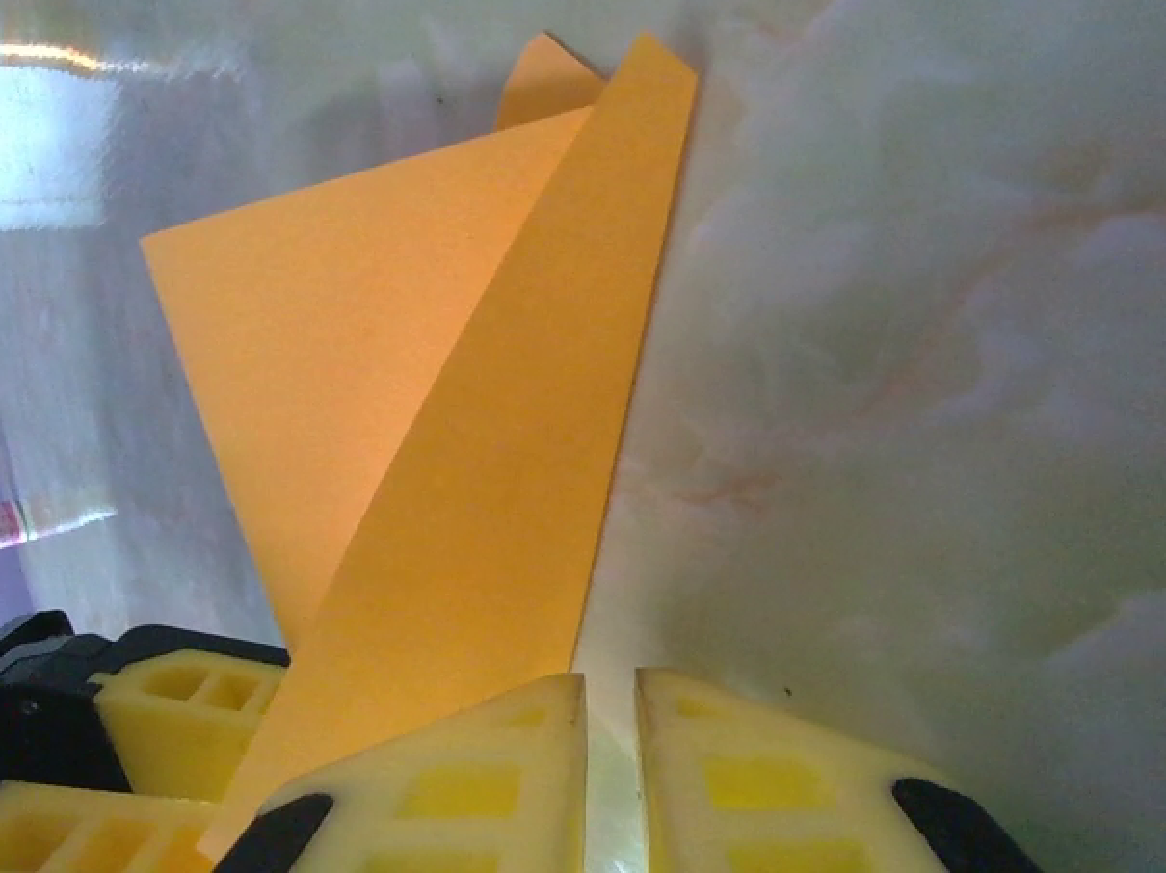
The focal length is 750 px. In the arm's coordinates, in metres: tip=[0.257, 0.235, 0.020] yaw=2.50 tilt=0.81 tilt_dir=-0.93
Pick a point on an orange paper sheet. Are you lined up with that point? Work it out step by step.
Orange paper sheet: pixel (455, 602)
Spot straight below the gripper: (653, 677)
Offset right in the picture ≈ -0.023 m
Offset up in the picture ≈ 0.008 m
Picture right, in the arm's axes = (cos(yaw), sin(yaw)) = (cos(2.50), sin(2.50)) = (-0.801, 0.598)
Picture up, in the arm's axes = (-sin(yaw), cos(yaw)) = (-0.598, -0.801)
Move = offset right · picture right + offset up · picture up = -0.023 · (-0.801, 0.598) + 0.008 · (-0.598, -0.801) = (0.014, -0.020) m
Target = tip + move = (0.257, 0.235) + (0.014, -0.020) = (0.271, 0.215) m
Length of the move = √(0.014² + (-0.020)²) = 0.024 m
Lined up (within 0.02 m)? 0.024 ≥ 0.02, so no
